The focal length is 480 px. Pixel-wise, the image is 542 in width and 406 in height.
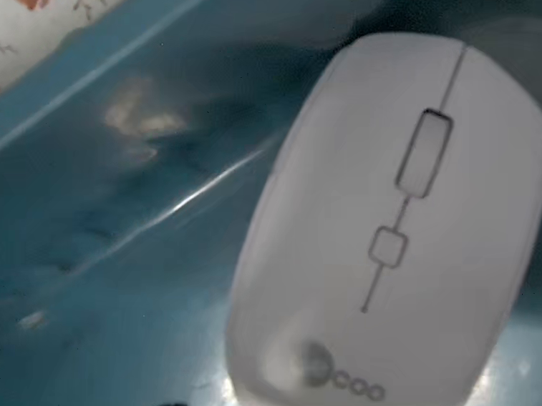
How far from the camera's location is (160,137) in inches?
4.39

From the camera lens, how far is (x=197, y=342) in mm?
145

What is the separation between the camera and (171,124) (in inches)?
4.24

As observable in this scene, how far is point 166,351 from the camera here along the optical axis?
0.148 meters

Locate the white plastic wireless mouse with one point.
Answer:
[392,243]

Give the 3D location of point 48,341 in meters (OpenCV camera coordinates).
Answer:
(-0.058, 0.035, 0.160)

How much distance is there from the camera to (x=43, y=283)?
0.154 meters

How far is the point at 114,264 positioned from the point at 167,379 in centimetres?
3.3

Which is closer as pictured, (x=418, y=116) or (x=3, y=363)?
(x=418, y=116)

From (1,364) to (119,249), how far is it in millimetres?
49

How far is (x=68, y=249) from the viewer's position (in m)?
0.143

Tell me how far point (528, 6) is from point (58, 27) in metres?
0.121

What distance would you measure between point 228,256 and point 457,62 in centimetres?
7.8

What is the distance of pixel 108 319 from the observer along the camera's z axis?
0.153 meters

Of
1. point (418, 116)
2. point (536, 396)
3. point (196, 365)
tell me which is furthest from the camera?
point (196, 365)

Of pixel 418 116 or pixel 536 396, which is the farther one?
pixel 536 396

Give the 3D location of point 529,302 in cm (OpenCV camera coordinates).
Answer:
(6.7, 2.5, 11.5)

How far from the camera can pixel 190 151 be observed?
0.124 m
